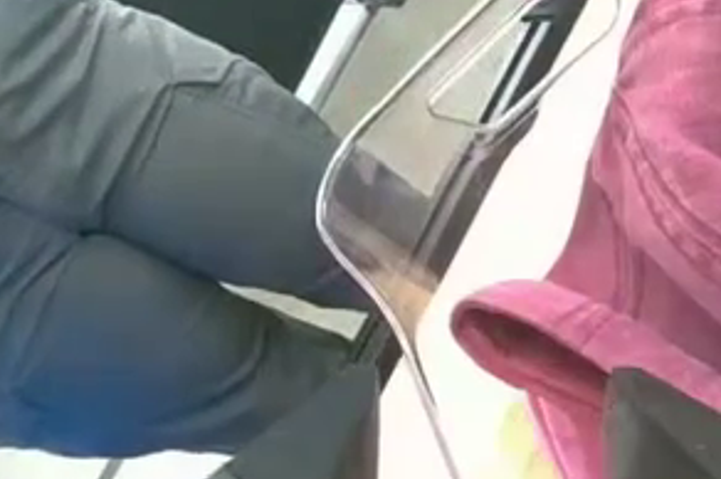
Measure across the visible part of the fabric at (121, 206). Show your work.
Physical size ≈ 42.4 cm
Opposite edges: (34, 446), (185, 33)
Apparent size = √((185 - 34)² + (446 - 33)²) = 440 px
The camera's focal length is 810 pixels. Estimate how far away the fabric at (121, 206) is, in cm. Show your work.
Distance = focal length × physical size / apparent size = 810 × 42.4 / 440 = 78.1 cm
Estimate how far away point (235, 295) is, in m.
0.837
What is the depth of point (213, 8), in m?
2.227
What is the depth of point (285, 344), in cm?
86.2
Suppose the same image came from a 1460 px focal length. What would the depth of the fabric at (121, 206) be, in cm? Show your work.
Distance = focal length × physical size / apparent size = 1460 × 42.4 / 440 = 140.7 cm
